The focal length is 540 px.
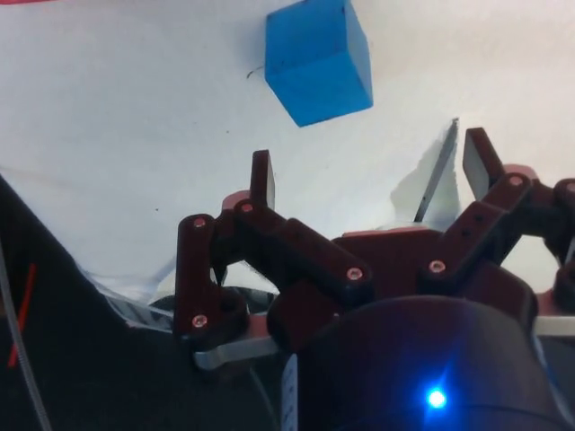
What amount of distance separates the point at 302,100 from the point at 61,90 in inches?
7.25

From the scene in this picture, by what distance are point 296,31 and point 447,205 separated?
271mm

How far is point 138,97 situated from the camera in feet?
1.297

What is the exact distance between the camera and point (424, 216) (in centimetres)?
54.2

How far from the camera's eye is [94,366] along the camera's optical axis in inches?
34.58

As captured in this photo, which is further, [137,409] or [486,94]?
[137,409]

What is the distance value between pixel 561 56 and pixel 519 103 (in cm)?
4.7

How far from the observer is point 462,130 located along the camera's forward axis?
1.369 feet

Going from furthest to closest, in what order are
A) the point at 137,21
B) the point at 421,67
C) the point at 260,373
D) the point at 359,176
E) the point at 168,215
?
the point at 260,373 > the point at 168,215 > the point at 359,176 > the point at 421,67 > the point at 137,21

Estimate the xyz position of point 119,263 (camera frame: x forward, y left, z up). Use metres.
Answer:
(0.649, 0.200, -0.045)

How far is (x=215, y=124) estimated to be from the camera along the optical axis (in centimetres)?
42.0

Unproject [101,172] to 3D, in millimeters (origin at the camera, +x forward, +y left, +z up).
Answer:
(481, 164, 46)

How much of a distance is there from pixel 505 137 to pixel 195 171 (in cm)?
25.5

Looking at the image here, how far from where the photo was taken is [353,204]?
52.0cm

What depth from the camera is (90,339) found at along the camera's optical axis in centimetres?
89.4

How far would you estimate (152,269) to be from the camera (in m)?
0.664

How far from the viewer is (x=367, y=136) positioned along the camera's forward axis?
430 mm

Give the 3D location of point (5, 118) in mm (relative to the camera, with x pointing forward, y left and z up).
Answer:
(417, 214, 81)

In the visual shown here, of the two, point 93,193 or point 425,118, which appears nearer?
point 425,118

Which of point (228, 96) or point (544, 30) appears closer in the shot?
point (544, 30)

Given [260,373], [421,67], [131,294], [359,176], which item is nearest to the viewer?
[421,67]

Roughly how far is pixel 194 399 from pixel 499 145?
0.621m

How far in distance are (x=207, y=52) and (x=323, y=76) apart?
0.315 ft
